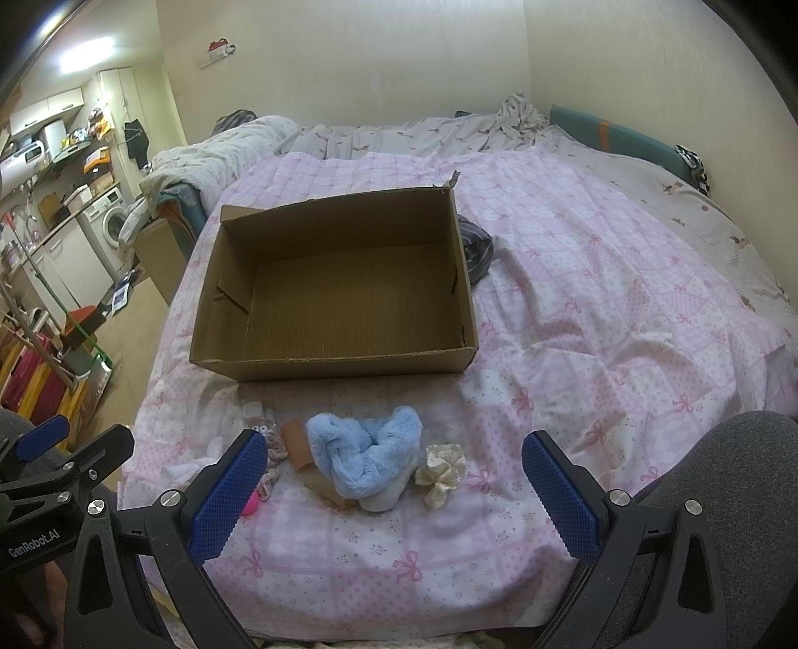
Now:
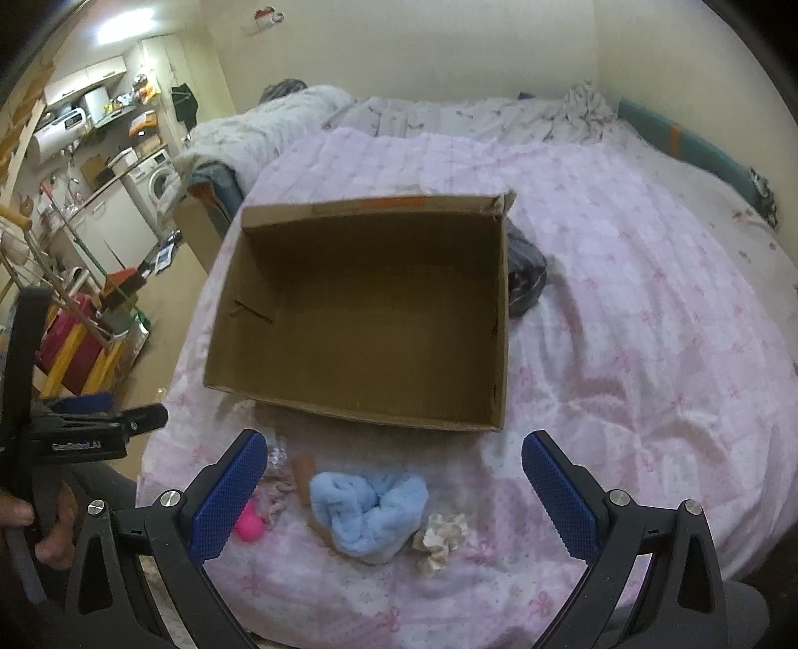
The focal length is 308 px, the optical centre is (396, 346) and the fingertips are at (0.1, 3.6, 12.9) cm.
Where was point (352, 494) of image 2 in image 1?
[348, 431]
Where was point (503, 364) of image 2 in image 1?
[468, 306]
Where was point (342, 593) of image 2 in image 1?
[353, 549]
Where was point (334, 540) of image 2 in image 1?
[336, 485]
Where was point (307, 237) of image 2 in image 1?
[280, 228]
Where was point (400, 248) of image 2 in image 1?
[362, 232]
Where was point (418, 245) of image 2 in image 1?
[378, 227]
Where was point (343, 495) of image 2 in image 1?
[341, 431]
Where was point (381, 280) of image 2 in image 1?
[346, 264]
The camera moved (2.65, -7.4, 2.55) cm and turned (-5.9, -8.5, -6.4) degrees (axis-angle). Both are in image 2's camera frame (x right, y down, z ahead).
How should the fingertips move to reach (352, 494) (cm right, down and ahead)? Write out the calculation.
Match in image 1: (348, 431)
Lens distortion: too large to triangulate
Depth ≈ 21.6 cm
Right of the camera ≈ -3.4 cm
Down from the camera ≈ 11.4 cm
Offset = (right, down, depth) − fingertips = (-3.4, 11.4, 21.6) − (0.1, 3.6, 12.9) = (-3.5, 7.8, 8.7) cm
Is that point where the fingertips would close? no
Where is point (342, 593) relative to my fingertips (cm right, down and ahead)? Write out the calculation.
Match in image 1: (353, 549)
Lens distortion: too large to triangulate
Depth ≈ 19.6 cm
Right of the camera ≈ -4.6 cm
Down from the camera ≈ 21.0 cm
Offset = (right, down, depth) − fingertips = (-4.6, 21.0, 19.6) − (0.1, 3.6, 12.9) = (-4.7, 17.4, 6.7) cm
Is that point where the fingertips would close? no
